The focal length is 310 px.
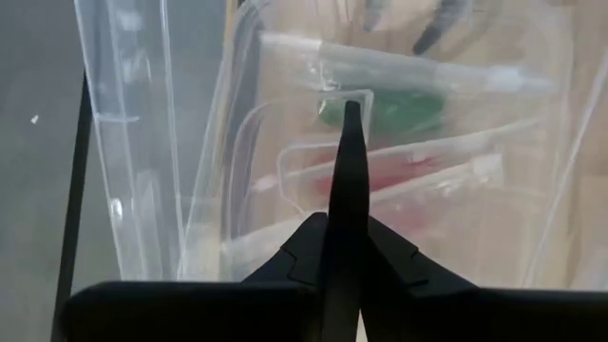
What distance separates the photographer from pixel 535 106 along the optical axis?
29.1cm

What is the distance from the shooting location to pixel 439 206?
0.296 meters

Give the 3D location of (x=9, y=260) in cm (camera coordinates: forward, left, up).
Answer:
(119.8, 116.8, -34.0)

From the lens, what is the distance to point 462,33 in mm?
307

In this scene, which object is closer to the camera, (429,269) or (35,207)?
(429,269)

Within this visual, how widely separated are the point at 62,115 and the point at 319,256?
1.521 metres

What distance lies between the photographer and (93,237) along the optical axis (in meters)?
1.161

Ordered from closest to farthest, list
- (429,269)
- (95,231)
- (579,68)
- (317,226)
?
(429,269) < (317,226) < (579,68) < (95,231)

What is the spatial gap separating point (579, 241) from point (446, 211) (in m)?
0.117

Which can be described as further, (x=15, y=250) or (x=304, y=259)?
(x=15, y=250)

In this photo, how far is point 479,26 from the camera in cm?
30.6

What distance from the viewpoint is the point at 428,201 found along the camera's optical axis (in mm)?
297

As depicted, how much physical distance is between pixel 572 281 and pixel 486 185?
110mm

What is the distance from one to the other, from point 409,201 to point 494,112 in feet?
0.396

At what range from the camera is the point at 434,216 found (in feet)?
0.971

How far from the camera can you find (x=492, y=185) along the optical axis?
0.292m

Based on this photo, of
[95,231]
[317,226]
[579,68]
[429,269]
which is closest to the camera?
[429,269]

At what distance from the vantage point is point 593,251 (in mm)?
272

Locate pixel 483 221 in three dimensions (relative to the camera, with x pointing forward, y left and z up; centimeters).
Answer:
(29.2, -16.8, -4.5)

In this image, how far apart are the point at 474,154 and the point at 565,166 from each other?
0.079 meters

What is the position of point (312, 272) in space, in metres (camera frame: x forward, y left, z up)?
(0.064, -0.001, -0.020)

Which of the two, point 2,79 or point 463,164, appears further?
point 2,79

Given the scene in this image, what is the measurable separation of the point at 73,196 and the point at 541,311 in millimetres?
1472
